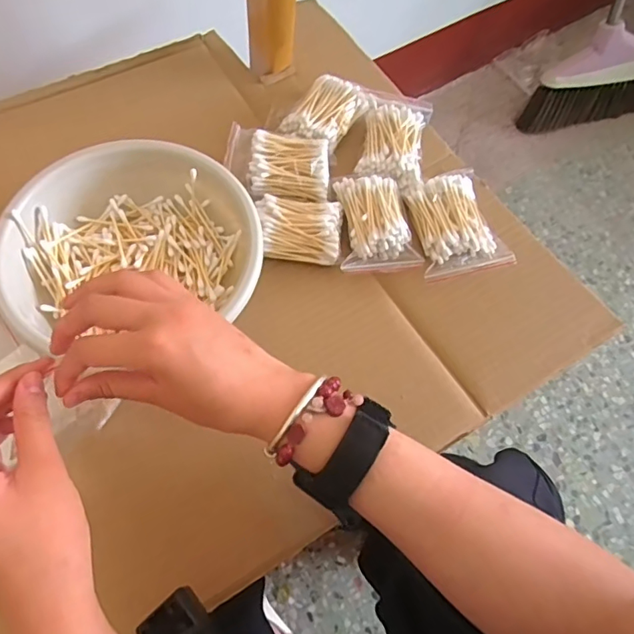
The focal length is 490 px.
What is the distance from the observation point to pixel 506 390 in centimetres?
39.6

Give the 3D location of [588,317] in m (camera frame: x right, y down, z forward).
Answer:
(0.231, 0.000, 0.419)

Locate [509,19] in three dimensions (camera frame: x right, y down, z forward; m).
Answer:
(0.430, -0.665, 1.103)

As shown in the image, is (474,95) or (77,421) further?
(474,95)

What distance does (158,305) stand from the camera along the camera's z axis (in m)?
0.264

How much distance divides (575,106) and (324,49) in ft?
2.654

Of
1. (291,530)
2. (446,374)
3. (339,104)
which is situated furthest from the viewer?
(339,104)

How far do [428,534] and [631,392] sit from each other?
80.1 centimetres

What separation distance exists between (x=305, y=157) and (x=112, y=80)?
0.784 ft

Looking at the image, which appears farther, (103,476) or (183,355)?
(103,476)

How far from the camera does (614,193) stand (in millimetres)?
1062

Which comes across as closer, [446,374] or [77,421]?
[77,421]

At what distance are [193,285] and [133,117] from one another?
0.810 feet

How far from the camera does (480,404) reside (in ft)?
1.285

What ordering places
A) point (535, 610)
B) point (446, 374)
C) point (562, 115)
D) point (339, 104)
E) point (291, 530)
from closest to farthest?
point (535, 610) < point (291, 530) < point (446, 374) < point (339, 104) < point (562, 115)

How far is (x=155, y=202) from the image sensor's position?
0.444 meters

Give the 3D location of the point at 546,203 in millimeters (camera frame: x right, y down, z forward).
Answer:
(486, -241, 1046)

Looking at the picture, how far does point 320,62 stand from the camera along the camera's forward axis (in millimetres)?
540

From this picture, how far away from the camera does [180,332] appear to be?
0.850ft

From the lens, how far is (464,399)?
394 millimetres

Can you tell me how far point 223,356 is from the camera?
269 millimetres

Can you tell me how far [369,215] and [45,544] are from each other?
33.3 cm

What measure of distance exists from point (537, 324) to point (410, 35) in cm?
100.0
